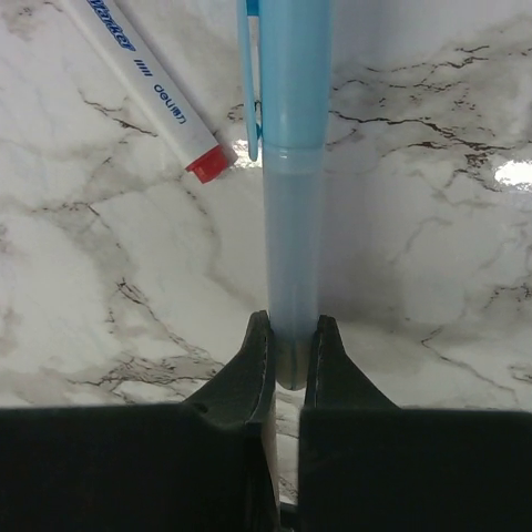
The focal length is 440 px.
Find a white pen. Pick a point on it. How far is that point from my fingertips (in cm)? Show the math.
Where the fingertips would meet: pixel (301, 326), depth ≈ 14.9 cm
White pen: pixel (144, 84), depth ≈ 12.5 cm
Ahead = object depth - fingertip depth = 12.5 - 14.9 = -2.4 cm
Right of the fingertips ≈ -4.4 cm
Down from the fingertips ≈ -7.3 cm
Straight-line distance = sqrt(ahead^2 + right^2 + down^2) = sqrt((-2.4)^2 + (-4.4)^2 + (-7.3)^2) = 8.9 cm
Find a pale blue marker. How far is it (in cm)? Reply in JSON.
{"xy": [290, 167], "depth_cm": 9.5}
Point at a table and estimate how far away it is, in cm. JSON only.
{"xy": [514, 276], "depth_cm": 13.4}
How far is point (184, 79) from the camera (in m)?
0.127
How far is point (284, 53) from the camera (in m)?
0.082
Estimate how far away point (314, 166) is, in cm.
9.7
